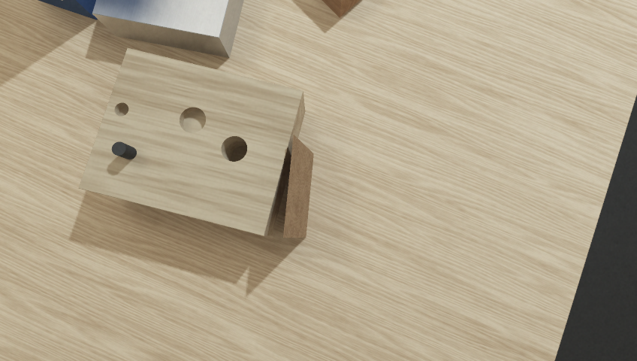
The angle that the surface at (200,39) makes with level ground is 90 deg.
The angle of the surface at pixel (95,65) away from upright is 90 deg.
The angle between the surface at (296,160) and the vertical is 13 deg.
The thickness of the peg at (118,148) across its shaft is 0.013 metres.
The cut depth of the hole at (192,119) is 0.010 metres.
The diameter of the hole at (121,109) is 0.014 metres.
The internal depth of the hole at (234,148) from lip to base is 0.039 metres.
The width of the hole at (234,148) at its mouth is 0.025 metres.
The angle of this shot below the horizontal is 82 deg.
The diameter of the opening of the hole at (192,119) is 0.025 metres.
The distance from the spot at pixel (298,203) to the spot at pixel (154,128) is 0.155 metres.
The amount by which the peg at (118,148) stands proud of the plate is 0.019 metres.
